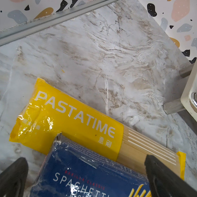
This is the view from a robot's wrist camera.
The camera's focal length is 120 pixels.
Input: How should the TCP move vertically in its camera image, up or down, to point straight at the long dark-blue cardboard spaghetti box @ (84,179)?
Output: Down, in its own frame.
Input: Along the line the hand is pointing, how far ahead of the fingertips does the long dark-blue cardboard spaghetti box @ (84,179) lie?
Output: About 2 cm along the axis.
